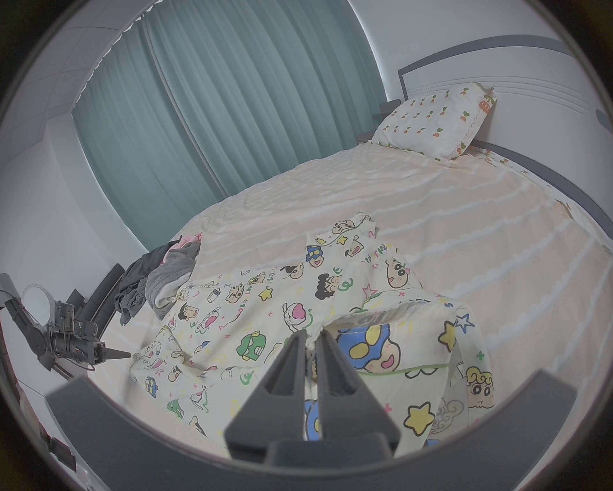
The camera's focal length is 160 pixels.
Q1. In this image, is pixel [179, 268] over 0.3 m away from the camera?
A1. yep

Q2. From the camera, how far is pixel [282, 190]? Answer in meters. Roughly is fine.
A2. around 0.77 m

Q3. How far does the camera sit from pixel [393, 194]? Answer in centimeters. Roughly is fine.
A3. around 38 cm

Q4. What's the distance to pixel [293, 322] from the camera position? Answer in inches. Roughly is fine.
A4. around 9 in

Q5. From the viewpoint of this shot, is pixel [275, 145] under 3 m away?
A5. yep

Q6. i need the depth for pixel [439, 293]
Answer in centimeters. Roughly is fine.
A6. around 17 cm

